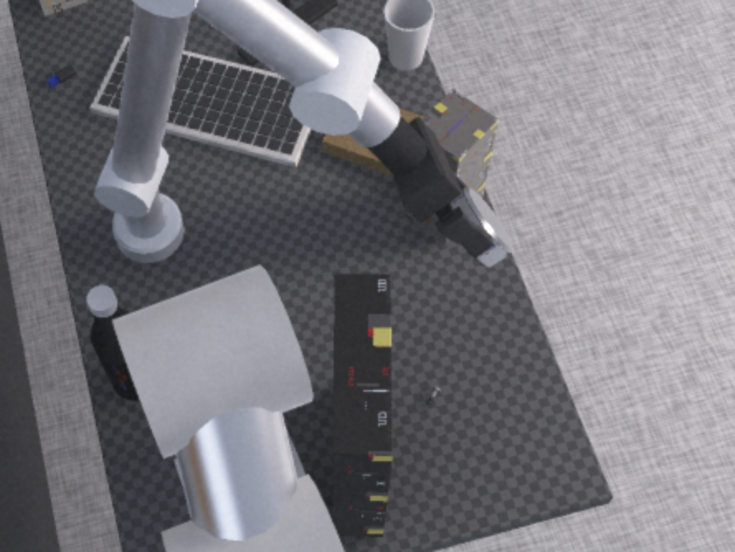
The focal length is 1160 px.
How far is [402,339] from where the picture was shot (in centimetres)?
143.9

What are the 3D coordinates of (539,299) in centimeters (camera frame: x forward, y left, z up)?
(224.9, -32.1, -4.5)

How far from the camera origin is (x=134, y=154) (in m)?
1.26

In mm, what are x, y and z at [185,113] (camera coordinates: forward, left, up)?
(1562, 246, 221)

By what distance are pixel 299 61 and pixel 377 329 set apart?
262 mm

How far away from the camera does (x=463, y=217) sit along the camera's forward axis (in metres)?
1.16

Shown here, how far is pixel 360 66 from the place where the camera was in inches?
42.76

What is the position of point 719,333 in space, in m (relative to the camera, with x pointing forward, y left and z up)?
(2.226, -0.639, -0.104)

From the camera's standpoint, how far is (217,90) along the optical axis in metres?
1.58

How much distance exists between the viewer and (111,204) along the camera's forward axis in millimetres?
1364

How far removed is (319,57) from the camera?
1063 mm

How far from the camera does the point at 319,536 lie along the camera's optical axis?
32.00 inches

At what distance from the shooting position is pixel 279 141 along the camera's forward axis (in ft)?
5.07

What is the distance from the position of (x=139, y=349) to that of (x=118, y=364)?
0.51 meters
